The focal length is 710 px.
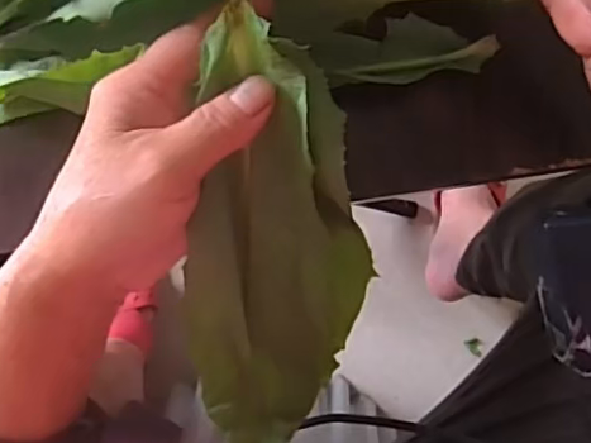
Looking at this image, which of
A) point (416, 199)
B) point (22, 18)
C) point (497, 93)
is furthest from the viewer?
point (416, 199)

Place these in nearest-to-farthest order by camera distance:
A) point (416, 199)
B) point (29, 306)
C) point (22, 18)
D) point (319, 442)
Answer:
point (29, 306) → point (22, 18) → point (319, 442) → point (416, 199)

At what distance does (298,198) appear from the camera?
308 mm

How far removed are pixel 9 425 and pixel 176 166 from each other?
0.12 meters

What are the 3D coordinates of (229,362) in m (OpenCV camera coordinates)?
(-0.032, 0.068, 0.353)

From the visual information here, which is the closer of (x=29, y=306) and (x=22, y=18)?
(x=29, y=306)

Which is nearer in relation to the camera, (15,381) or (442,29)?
(15,381)

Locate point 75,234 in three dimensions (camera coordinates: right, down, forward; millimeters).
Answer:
(-81, 5, 270)

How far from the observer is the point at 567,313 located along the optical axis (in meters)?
0.30

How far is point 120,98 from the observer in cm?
27.5

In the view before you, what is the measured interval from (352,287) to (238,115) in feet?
0.40

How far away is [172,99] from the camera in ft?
0.93

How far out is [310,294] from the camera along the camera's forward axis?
0.34 meters

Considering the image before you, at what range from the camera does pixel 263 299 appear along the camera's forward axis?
0.34m

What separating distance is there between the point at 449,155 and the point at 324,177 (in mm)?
73

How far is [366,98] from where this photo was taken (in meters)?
0.34

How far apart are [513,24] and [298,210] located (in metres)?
0.14

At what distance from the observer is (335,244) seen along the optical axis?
0.33 m

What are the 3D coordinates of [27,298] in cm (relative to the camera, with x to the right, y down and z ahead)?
(-10.0, 2.9, 27.7)

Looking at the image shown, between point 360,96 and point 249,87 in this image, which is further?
point 360,96

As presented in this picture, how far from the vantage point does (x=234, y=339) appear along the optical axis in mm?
344

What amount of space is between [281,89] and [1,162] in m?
0.14

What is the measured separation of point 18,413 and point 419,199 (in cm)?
59.1
